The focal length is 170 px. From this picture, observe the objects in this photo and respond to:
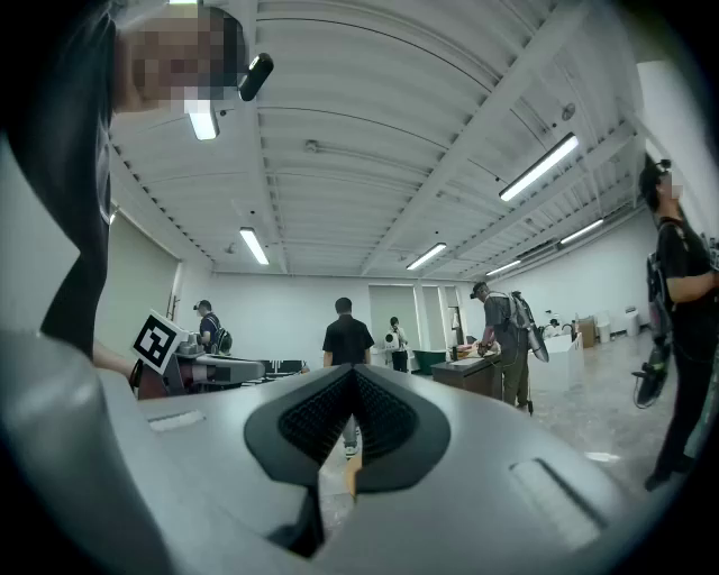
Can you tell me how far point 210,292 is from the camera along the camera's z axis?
10.793ft

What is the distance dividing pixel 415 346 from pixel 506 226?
142.46 inches

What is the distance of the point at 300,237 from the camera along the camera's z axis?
2.887 m

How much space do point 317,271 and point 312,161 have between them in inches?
111.50

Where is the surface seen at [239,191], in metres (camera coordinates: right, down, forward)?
(-1.447, -1.104, 1.689)

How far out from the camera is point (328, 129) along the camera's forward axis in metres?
1.188

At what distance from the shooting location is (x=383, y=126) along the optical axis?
117.9 cm

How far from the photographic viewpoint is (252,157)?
1208 mm

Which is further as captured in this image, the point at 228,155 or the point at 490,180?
the point at 490,180

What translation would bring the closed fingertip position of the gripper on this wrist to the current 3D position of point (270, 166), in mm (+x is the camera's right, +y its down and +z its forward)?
(-915, -1260, 1361)

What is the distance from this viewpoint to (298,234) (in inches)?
108.86

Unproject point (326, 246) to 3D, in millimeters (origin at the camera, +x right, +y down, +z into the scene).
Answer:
(-620, -687, 3253)

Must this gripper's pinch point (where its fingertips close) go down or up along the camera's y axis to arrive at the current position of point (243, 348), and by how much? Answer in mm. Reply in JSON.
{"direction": "down", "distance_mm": 1439}

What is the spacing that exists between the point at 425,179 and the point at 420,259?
173.4 cm

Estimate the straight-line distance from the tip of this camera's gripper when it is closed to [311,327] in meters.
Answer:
3.948

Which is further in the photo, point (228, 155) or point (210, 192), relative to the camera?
point (210, 192)

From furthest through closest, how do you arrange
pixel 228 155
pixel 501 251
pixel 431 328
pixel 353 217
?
1. pixel 431 328
2. pixel 501 251
3. pixel 353 217
4. pixel 228 155

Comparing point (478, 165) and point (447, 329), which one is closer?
point (478, 165)

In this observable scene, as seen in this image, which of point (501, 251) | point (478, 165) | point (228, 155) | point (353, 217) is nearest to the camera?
point (228, 155)

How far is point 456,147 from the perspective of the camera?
1261 mm

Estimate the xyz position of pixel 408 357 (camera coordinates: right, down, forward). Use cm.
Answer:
(119.6, 181.3, 374.4)

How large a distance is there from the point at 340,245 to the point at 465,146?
2.538 meters

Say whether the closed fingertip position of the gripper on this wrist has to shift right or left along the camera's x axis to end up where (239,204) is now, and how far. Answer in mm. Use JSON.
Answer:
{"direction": "left", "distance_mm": 1584}

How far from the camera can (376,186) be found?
74.50 inches

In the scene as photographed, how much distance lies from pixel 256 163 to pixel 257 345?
349.4cm

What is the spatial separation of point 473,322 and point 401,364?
3085 mm

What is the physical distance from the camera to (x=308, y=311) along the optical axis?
3.867 m
